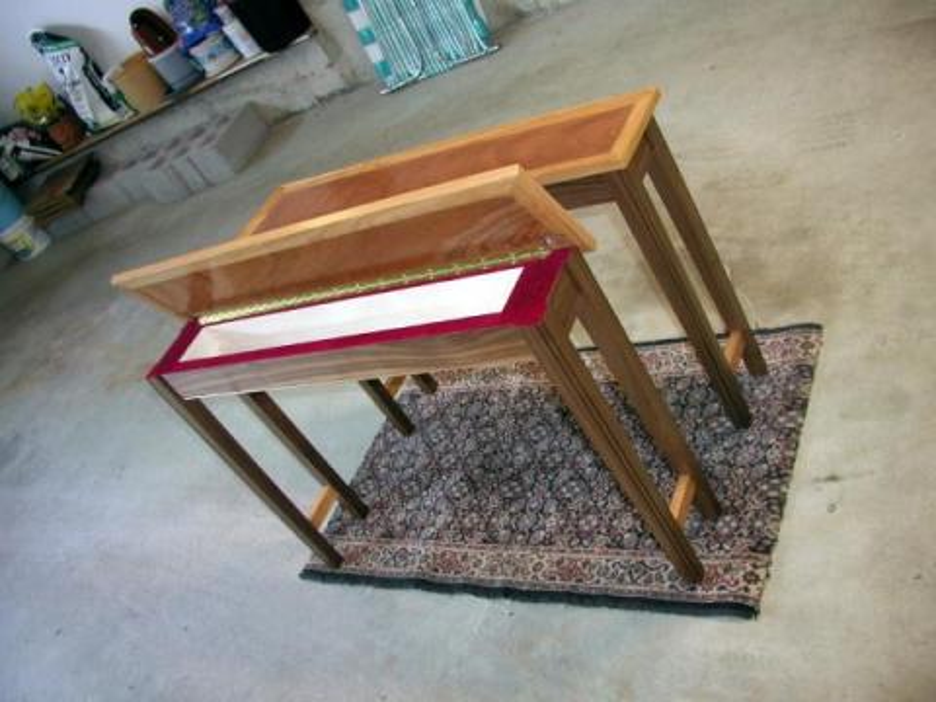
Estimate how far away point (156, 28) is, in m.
4.980
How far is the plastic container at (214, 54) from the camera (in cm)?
498.0
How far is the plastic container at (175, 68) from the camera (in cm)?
507.8
